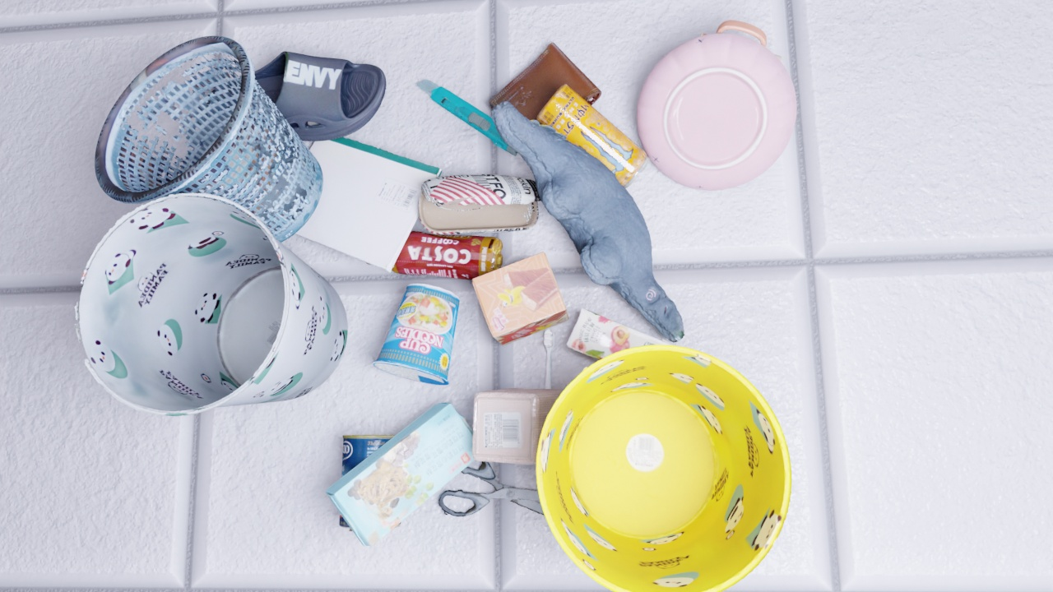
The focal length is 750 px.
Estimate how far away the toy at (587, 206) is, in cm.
91.7
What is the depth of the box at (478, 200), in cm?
95.8
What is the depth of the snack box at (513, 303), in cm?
93.2
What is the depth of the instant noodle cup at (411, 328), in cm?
94.4
